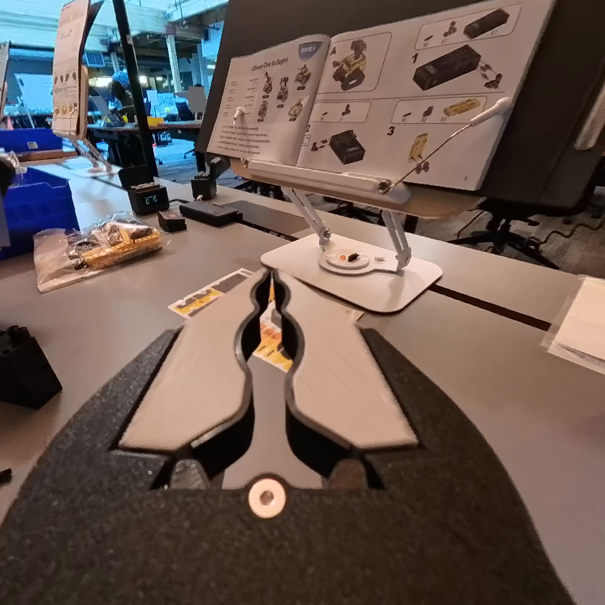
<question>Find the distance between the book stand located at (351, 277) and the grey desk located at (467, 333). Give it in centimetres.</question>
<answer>15.4</answer>
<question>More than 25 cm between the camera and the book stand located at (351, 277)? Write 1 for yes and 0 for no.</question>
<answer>1</answer>
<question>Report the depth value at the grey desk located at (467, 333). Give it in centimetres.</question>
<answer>33.5</answer>
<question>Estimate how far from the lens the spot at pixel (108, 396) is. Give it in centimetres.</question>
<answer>7.1</answer>
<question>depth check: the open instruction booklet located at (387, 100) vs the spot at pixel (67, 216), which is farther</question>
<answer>spot at pixel (67, 216)</answer>
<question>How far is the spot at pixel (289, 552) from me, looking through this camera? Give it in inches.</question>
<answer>1.8</answer>
